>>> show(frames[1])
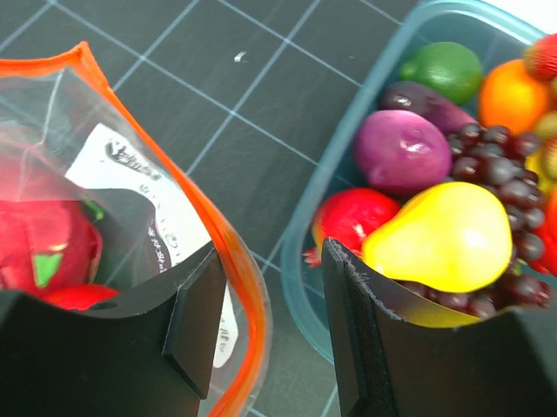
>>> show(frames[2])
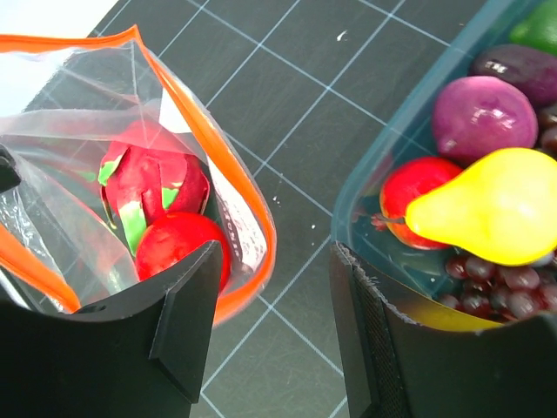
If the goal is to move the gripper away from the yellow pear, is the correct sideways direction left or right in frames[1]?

left

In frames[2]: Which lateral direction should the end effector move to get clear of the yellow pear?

left

